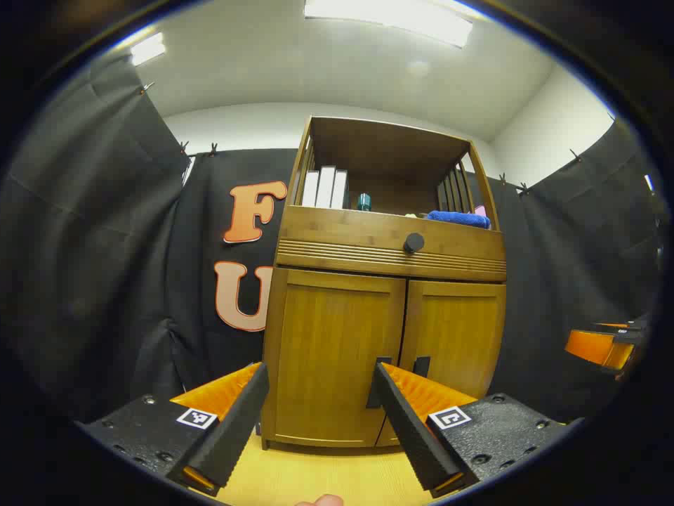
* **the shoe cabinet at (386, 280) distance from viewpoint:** 43.8 cm
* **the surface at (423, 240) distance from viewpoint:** 43.0 cm
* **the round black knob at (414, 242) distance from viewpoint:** 42.8 cm
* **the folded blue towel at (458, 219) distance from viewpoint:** 51.2 cm
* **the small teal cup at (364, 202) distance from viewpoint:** 75.0 cm
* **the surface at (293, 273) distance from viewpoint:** 43.6 cm
